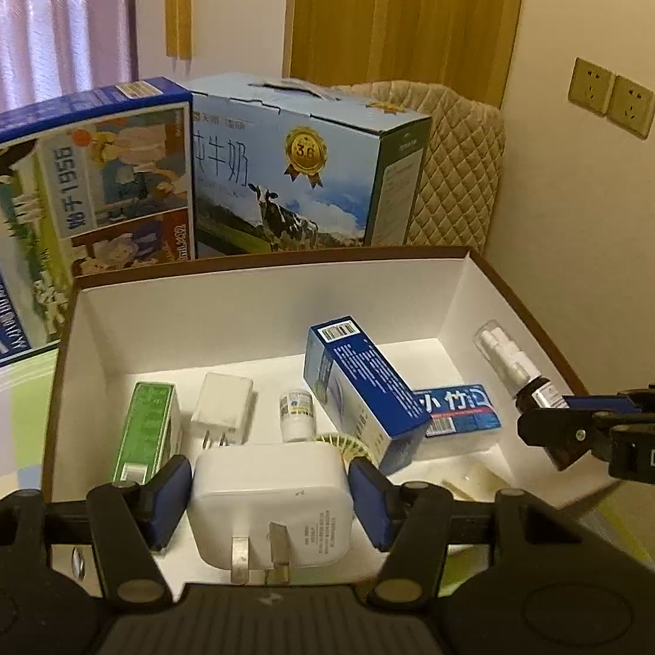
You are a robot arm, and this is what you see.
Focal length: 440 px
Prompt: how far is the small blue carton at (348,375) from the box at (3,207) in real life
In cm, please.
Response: 30.3 centimeters

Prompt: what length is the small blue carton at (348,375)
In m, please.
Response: 0.129 meters

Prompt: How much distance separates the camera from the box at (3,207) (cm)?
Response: 29.1 centimeters

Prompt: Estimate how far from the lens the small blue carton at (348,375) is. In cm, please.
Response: 31.9 centimeters

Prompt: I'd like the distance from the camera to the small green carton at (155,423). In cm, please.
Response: 29.5 centimeters

